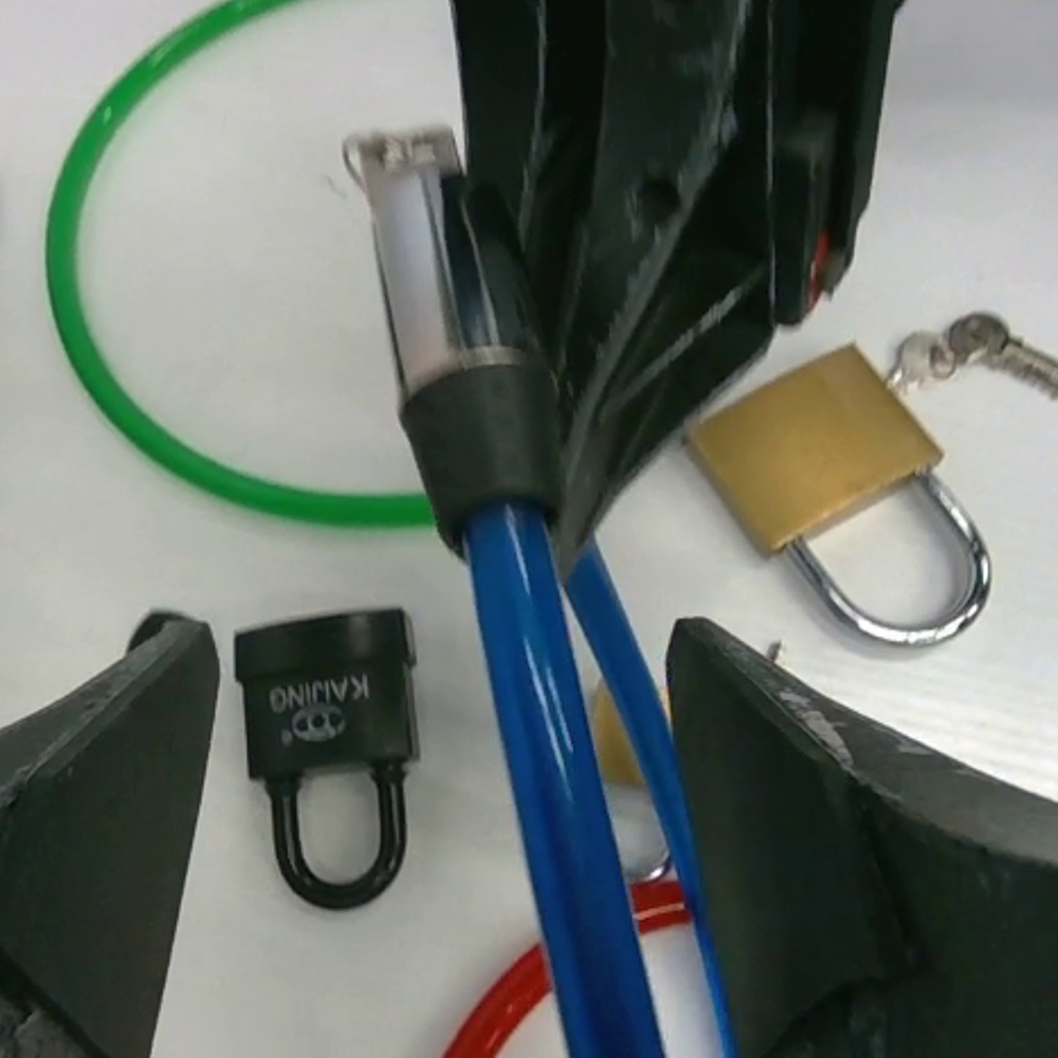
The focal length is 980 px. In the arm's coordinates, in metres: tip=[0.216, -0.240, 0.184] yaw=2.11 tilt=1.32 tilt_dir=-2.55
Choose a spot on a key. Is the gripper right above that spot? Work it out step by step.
Key: at (982, 343)
Going straight down, the gripper lands at: (551, 804)
Error right in the picture ~ 0.157 m
Error up in the picture ~ 0.150 m
Picture right, in the arm's axes = (cos(yaw), sin(yaw)) = (cos(2.11), sin(2.11)) = (-0.513, 0.858)
Picture up, in the arm's axes = (-sin(yaw), cos(yaw)) = (-0.858, -0.513)
Move = error right * picture right + error up * picture up = 0.157 * (-0.513, 0.858) + 0.150 * (-0.858, -0.513) = (-0.209, 0.058) m
Target = tip + move = (0.216, -0.240) + (-0.209, 0.058) = (0.007, -0.182) m
Distance to move = sqrt((-0.209)**2 + 0.058**2) = 0.217 m
Lined up (within 0.02 m)? 0.217 >= 0.02, so no
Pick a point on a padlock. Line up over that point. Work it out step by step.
Padlock: at (816, 445)
Going straight down, the gripper lands at: (551, 804)
Error right in the picture ~ 0.093 m
Error up in the picture ~ 0.109 m
Picture right, in the arm's axes = (cos(yaw), sin(yaw)) = (cos(2.11), sin(2.11)) = (-0.513, 0.858)
Picture up, in the arm's axes = (-sin(yaw), cos(yaw)) = (-0.858, -0.513)
Move = error right * picture right + error up * picture up = 0.093 * (-0.513, 0.858) + 0.109 * (-0.858, -0.513) = (-0.141, 0.024) m
Target = tip + move = (0.216, -0.240) + (-0.141, 0.024) = (0.075, -0.216) m
Distance to move = sqrt((-0.141)**2 + 0.024**2) = 0.143 m
Lined up before moving (within 0.02 m)? 0.143 >= 0.02, so no
